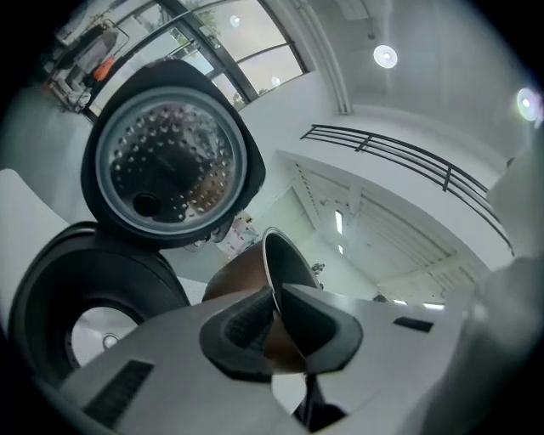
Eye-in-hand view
[request] What's the z-distance of the spot at pixel 286,130 from the camera?
[reply] ~2.7 metres
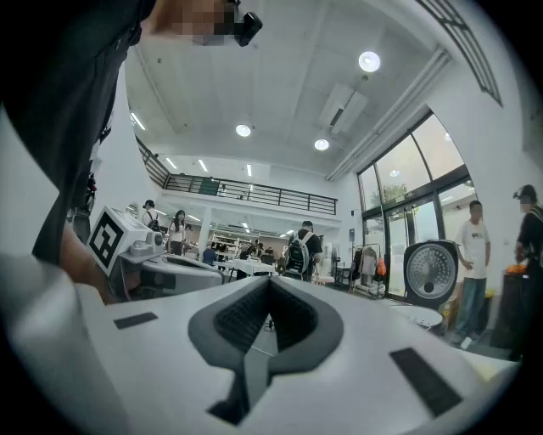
[request] What's the z-distance of the spot at pixel 355,146 from the camera?
[reply] ~3.7 metres
